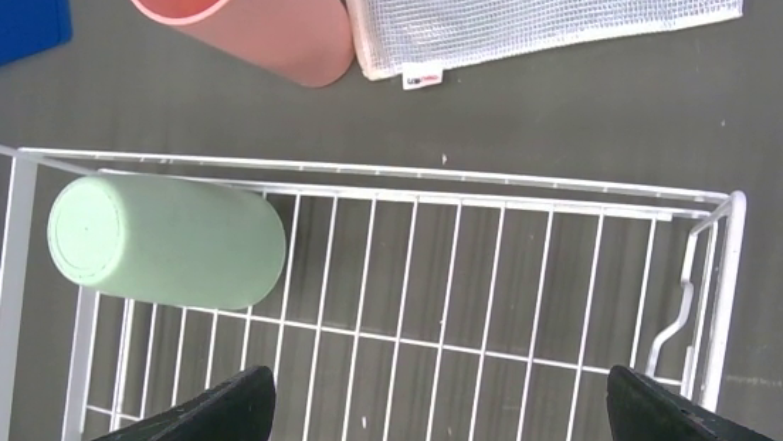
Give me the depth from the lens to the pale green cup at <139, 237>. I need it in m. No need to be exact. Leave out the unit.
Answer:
0.26
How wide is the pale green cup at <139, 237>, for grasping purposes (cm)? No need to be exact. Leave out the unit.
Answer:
6
